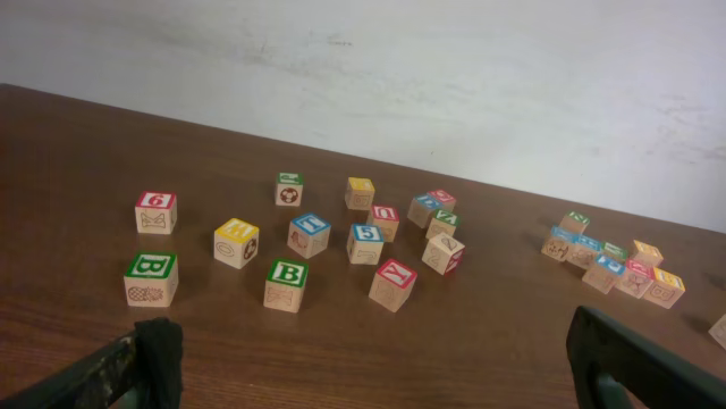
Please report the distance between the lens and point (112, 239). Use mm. About 341 mm.
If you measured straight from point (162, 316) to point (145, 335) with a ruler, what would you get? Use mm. About 235 mm.
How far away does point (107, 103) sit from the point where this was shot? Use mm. About 595 mm.
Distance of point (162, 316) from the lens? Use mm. About 283 mm.
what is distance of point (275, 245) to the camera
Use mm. About 383 mm.
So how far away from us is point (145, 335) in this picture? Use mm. About 82 mm.
